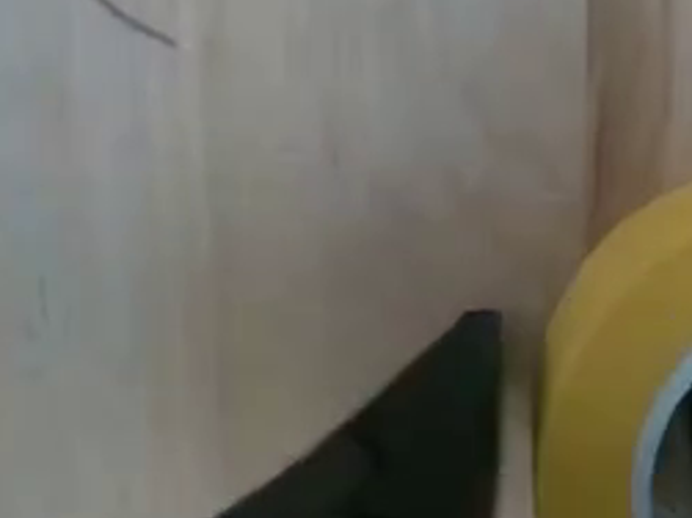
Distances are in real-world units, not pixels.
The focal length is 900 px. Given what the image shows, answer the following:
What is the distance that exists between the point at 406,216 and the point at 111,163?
35mm

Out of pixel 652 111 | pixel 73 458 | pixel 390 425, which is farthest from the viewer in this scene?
pixel 73 458

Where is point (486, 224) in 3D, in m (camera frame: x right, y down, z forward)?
(0.017, -0.004, 0.104)

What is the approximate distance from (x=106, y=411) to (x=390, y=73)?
0.177 feet

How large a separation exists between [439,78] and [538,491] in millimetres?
47

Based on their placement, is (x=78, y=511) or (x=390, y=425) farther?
(x=78, y=511)

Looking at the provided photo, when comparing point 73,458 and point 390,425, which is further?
point 73,458

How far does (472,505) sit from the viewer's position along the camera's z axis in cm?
8.0

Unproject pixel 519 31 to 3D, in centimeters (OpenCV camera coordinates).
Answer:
(2.0, -2.6, 9.9)

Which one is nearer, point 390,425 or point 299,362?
point 390,425

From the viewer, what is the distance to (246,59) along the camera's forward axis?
0.345 ft

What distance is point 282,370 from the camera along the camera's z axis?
0.112m

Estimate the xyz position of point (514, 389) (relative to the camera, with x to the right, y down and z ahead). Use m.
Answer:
(0.020, 0.016, 0.106)

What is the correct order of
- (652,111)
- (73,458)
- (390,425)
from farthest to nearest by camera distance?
(73,458)
(652,111)
(390,425)

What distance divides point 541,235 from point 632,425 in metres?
0.031

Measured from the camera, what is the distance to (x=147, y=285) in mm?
113

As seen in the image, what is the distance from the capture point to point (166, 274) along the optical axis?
112 mm

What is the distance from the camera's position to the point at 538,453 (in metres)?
0.081

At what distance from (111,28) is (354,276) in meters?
0.040

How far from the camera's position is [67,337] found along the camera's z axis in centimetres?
11.6

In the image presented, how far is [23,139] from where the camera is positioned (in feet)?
0.367

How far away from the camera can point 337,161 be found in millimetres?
106

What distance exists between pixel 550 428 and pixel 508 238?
3.0 centimetres
